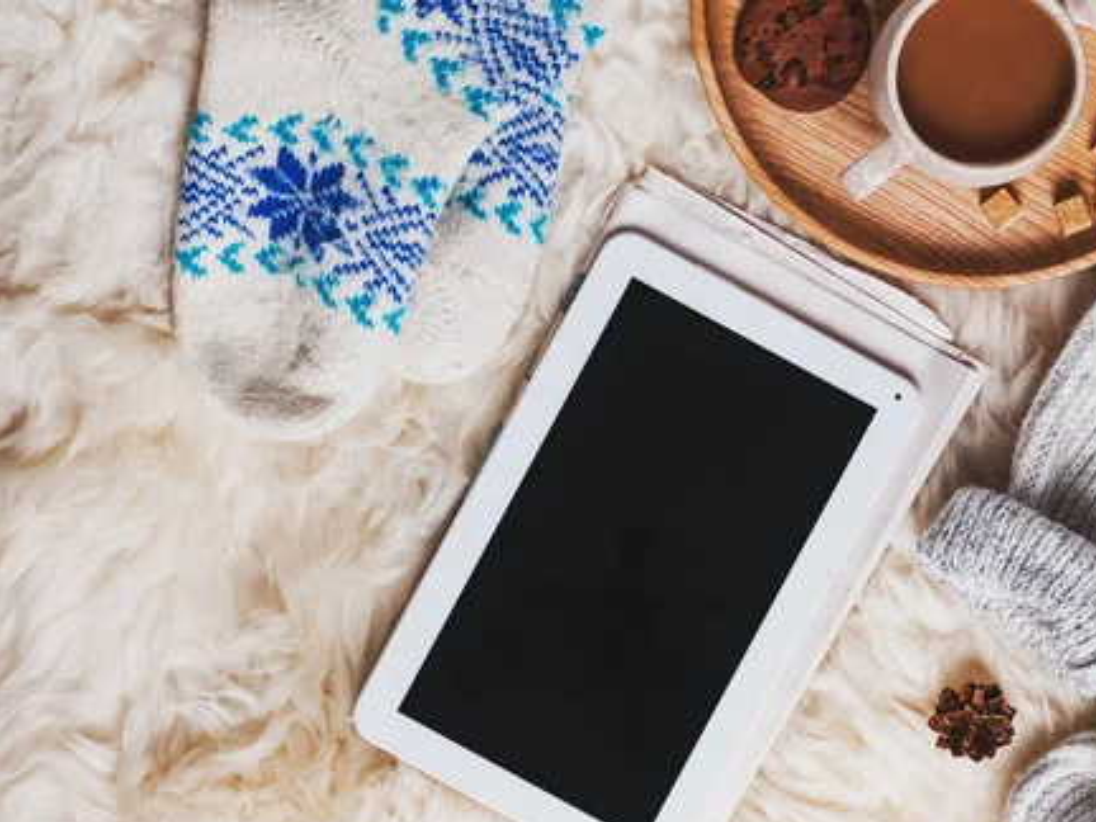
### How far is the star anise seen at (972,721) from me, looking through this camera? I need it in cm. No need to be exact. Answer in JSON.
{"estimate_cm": 81}

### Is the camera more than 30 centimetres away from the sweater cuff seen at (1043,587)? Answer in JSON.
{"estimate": true}

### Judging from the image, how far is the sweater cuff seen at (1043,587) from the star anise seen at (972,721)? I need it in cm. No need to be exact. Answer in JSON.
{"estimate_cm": 8}

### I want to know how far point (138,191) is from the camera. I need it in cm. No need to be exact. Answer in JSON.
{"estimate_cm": 78}

